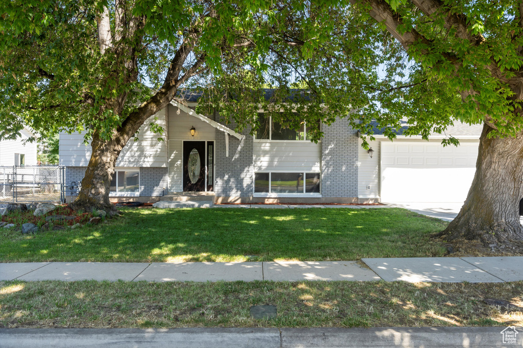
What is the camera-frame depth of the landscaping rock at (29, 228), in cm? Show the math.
Edges: (21, 228), (38, 227)
Physical span parallel to the image plane: about 38.3 cm
Span in the image = sqrt((38 - 21)^2 + (228 - 227)^2) = 17 px
Focal length: about 340 px
Depth = focal length * physical span / span in the image = 340 * 38.3 / 17 = 766.0 cm
